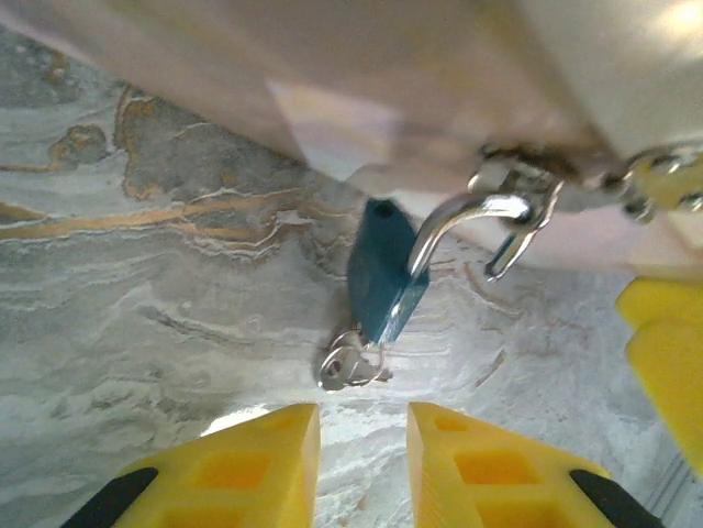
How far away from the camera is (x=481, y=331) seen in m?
0.170

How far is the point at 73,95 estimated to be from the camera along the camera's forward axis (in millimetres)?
74

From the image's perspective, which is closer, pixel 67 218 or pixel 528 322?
pixel 67 218

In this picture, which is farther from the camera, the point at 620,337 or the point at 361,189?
the point at 620,337

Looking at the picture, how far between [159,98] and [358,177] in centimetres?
4.9

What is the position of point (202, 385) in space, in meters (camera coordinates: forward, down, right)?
(0.095, 0.027, -0.034)

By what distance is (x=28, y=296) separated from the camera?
0.072 m

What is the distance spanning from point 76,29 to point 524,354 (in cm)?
19.5

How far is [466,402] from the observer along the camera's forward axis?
0.168m

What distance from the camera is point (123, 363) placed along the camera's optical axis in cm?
8.3

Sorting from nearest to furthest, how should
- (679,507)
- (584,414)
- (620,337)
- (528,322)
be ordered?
(528,322) < (584,414) < (620,337) < (679,507)

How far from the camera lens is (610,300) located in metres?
0.272

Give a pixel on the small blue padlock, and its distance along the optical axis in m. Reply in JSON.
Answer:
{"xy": [382, 279], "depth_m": 0.093}

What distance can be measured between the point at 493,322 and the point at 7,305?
0.157 metres

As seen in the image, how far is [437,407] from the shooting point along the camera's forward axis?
0.087m

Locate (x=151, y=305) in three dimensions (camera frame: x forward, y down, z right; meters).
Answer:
(0.086, 0.008, -0.041)

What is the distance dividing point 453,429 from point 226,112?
74mm

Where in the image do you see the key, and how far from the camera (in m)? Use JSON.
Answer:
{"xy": [347, 362], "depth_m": 0.123}

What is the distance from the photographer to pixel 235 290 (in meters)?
0.098
